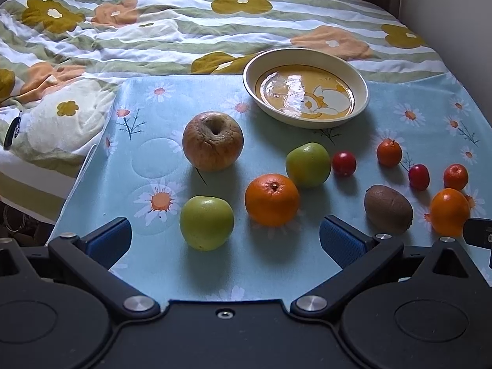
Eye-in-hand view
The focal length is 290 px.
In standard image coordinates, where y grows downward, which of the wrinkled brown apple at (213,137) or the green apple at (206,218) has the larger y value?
the green apple
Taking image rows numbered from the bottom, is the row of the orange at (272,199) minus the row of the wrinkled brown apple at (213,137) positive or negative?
negative
